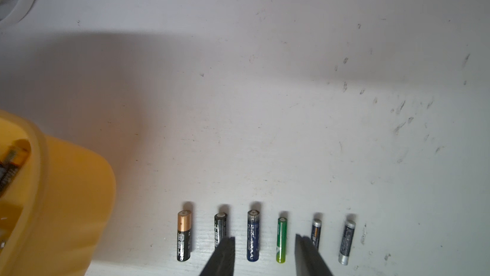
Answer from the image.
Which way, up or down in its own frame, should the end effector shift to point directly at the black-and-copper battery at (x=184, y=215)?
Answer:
Down.
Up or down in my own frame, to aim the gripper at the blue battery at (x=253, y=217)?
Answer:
Down.
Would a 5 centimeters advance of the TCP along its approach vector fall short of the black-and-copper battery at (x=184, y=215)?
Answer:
Yep.
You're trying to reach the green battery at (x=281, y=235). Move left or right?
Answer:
Right.
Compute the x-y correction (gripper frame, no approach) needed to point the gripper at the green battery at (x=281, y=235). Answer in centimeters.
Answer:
1.9 centimeters right, 9.5 centimeters down.
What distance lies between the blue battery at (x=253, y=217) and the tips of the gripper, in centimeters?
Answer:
Approximately 11.6 centimeters.
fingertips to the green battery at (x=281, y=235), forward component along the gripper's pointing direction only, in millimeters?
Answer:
Approximately 81 millimeters.
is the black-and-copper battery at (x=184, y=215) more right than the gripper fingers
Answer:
Nope.
